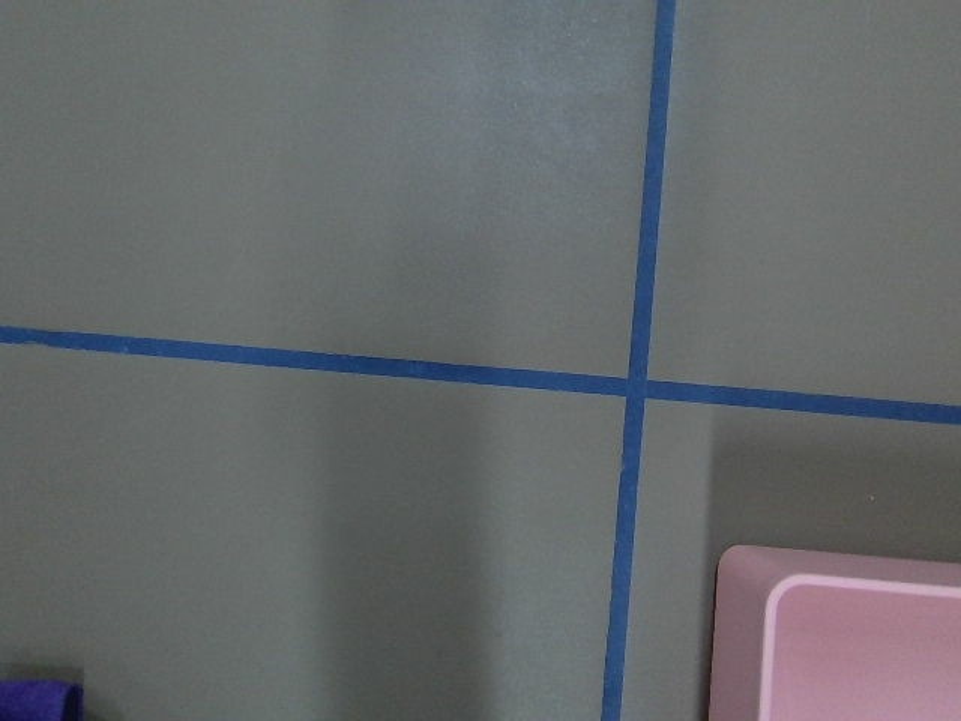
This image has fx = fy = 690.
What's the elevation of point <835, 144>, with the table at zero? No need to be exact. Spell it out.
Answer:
Zero centimetres.
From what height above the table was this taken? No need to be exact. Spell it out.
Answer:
Thirty-eight centimetres.
